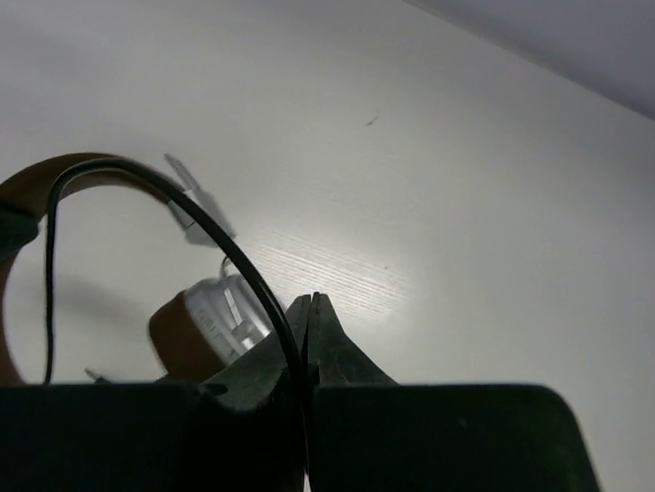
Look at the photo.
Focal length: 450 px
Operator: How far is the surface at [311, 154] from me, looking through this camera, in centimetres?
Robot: 48 centimetres, roughly.
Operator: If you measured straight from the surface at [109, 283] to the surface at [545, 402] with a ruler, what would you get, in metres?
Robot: It comes to 0.42 metres.
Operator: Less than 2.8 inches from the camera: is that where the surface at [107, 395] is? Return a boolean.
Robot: true
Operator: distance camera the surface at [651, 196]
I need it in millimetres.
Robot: The camera is 605 millimetres from the surface at [651, 196].
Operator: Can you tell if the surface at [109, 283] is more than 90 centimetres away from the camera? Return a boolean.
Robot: false
